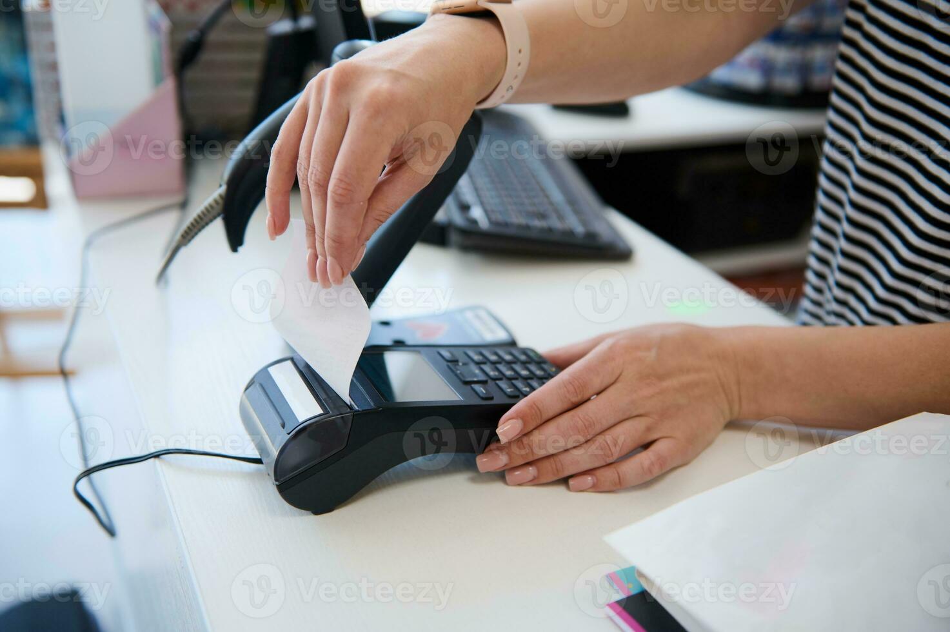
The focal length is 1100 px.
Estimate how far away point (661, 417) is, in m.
0.627
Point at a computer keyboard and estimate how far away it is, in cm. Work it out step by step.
Location: (527, 200)
Opposite edges: (468, 167), (630, 255)
Size in the image = √((630 - 468)² + (255 - 167)²) = 184 px
Actual size ≈ 15.0 cm
Depth = focal length × actual size / size in the image = 1100 × 15.0 / 184 = 89.7 cm
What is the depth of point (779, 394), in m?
0.659
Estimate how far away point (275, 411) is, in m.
0.583
